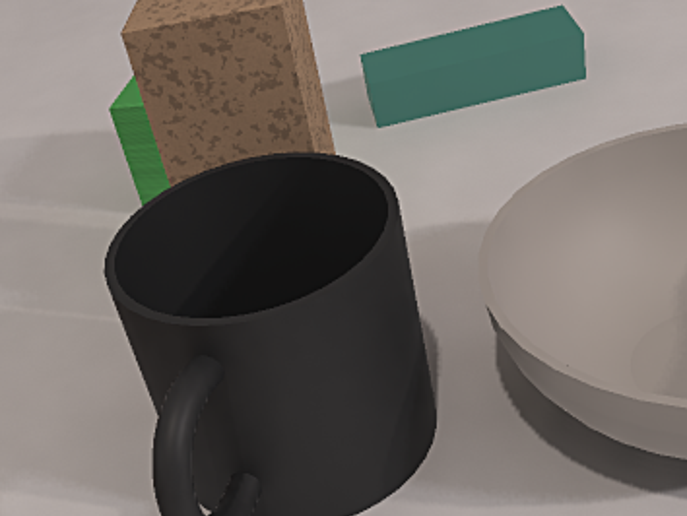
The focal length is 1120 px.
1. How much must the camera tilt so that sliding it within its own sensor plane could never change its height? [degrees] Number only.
56
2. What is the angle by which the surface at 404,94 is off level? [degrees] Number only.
90
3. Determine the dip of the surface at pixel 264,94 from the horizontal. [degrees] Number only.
90
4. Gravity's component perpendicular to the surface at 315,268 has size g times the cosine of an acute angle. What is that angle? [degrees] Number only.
90
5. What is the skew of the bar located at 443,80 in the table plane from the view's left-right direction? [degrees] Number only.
7
